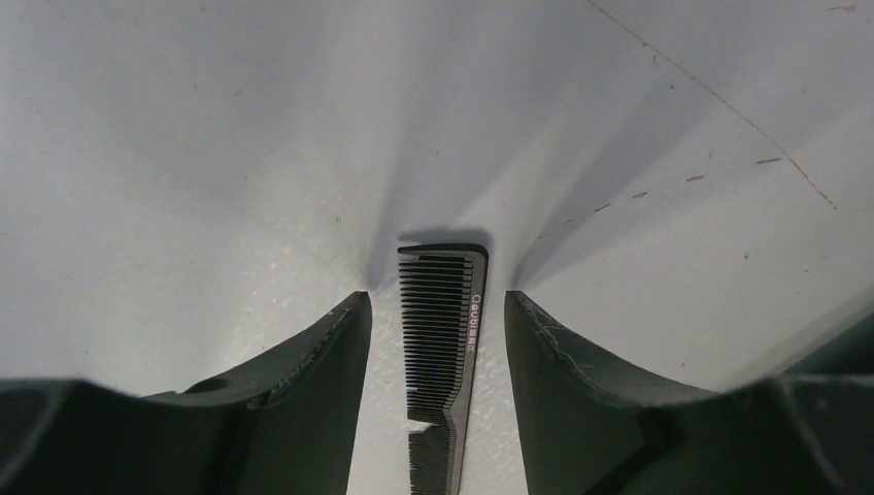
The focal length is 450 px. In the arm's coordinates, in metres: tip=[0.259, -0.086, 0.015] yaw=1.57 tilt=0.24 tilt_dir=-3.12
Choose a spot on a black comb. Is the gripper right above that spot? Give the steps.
Black comb: pixel (441, 273)
Going straight down, the gripper lands at: (435, 294)
Error right in the picture ≈ 0.003 m
Error up in the picture ≈ 0.009 m
Picture right, in the arm's axes = (cos(yaw), sin(yaw)) = (cos(1.57), sin(1.57)) = (0.001, 1.000)
Picture up, in the arm's axes = (-sin(yaw), cos(yaw)) = (-1.000, 0.001)
Move = error right · picture right + error up · picture up = 0.003 · (0.001, 1.000) + 0.009 · (-1.000, 0.001) = (-0.009, 0.003) m
New position = tip + move = (0.259, -0.086) + (-0.009, 0.003) = (0.250, -0.083) m
Distance to move = √((-0.009)² + 0.003²) = 0.009 m
Lined up (within 0.02 m)? 0.009 < 0.02, so yes
